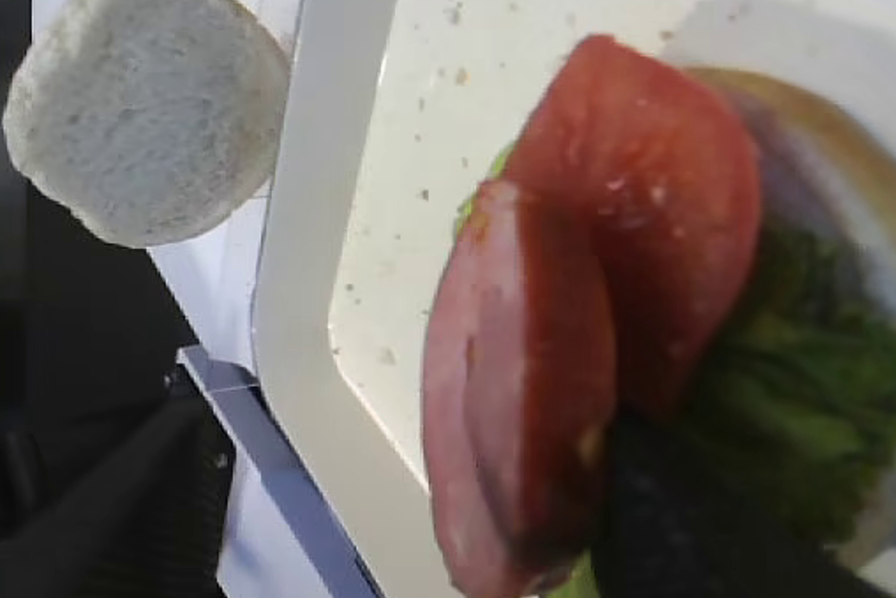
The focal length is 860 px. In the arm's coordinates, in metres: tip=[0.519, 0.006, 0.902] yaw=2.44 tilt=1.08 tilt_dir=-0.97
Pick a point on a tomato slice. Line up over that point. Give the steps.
Tomato slice: pixel (665, 186)
Going straight down, the gripper lands at: (454, 455)
Gap right in the image: about 0.007 m
Gap up in the image: about 0.038 m
Image right, in the arm's axes = (cos(yaw), sin(yaw)) = (cos(2.44), sin(2.44)) = (-0.764, 0.645)
Image up, in the arm's axes = (-sin(yaw), cos(yaw)) = (-0.645, -0.764)
Move = gap right * image right + gap up * image up = 0.007 * (-0.764, 0.645) + 0.038 * (-0.645, -0.764) = (-0.030, -0.025) m
Goal = tip + move = (0.519, 0.006) + (-0.030, -0.025) = (0.489, -0.019) m
Distance to move = sqrt((-0.030)^2 + (-0.025)^2) = 0.039 m
Lined up already (within 0.02 m)? 0.039 >= 0.02, so no
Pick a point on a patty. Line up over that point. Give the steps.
Patty: pixel (515, 381)
Going straight down, the gripper lands at: (454, 455)
Gap right in the image: about 0.014 m
Gap up in the image: about 0.014 m
Image right, in the arm's axes = (cos(yaw), sin(yaw)) = (cos(2.44), sin(2.44)) = (-0.764, 0.645)
Image up, in the arm's axes = (-sin(yaw), cos(yaw)) = (-0.645, -0.764)
Move = gap right * image right + gap up * image up = 0.014 * (-0.764, 0.645) + 0.014 * (-0.645, -0.764) = (-0.020, -0.002) m
Goal = tip + move = (0.519, 0.006) + (-0.020, -0.002) = (0.499, 0.004) m
Distance to move = sqrt((-0.020)^2 + (-0.002)^2) = 0.02010 m
Lined up already (within 0.02 m)? 0.02010 >= 0.02, so no
